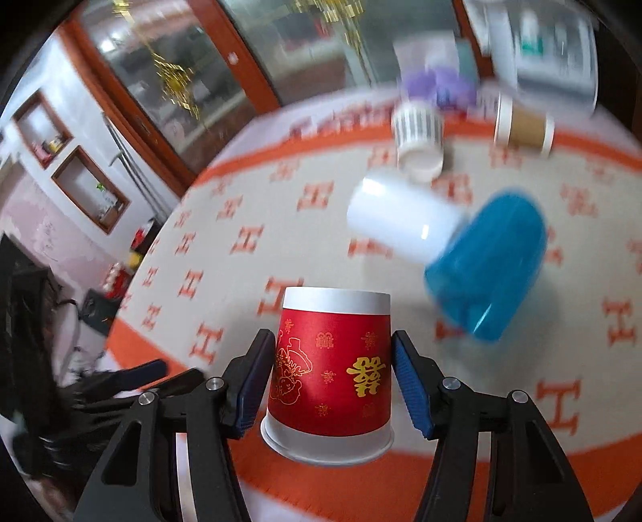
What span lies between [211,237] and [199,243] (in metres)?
0.03

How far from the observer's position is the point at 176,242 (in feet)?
1.46

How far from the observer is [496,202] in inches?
5.86

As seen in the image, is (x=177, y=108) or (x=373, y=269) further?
(x=177, y=108)

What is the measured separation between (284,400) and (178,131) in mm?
1376

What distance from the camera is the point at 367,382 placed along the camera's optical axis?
9.6cm

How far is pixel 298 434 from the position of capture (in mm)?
88

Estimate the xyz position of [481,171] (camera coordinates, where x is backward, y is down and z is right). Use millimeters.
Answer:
(-252, -133, 191)

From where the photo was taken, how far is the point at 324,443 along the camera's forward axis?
8.5 centimetres

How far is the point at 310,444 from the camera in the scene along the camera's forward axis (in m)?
0.09

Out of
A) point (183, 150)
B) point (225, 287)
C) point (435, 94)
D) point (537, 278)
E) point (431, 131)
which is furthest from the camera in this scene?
point (183, 150)

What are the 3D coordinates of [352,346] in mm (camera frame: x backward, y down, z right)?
(-97, 29, 9)

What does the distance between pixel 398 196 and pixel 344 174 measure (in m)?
0.17

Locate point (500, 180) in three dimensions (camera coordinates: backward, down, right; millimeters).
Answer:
(-235, -118, 208)

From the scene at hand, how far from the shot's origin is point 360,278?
238mm

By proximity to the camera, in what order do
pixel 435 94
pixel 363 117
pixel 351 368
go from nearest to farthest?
1. pixel 351 368
2. pixel 435 94
3. pixel 363 117

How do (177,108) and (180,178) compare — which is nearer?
(177,108)

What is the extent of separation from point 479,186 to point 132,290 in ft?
2.25

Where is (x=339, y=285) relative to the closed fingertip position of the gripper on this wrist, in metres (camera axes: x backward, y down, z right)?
(-0.113, -0.027, 0.007)

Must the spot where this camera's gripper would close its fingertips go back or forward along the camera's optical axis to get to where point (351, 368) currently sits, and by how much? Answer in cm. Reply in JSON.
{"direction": "back", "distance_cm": 3.5}

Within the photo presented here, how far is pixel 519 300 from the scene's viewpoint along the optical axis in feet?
0.45

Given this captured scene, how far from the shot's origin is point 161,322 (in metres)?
0.33

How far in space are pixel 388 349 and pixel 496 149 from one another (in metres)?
0.34

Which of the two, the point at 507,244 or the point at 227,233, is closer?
the point at 507,244

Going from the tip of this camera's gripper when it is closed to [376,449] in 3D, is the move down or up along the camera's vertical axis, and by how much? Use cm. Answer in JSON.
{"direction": "down", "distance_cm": 4.1}

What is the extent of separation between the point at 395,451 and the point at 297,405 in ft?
0.37

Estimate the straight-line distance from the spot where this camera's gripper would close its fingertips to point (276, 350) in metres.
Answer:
0.03
